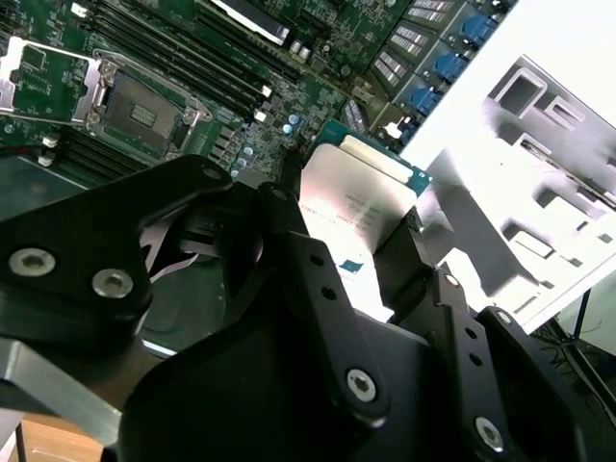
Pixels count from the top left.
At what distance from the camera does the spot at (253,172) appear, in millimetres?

353

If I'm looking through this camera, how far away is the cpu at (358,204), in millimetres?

145

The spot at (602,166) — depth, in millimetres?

364

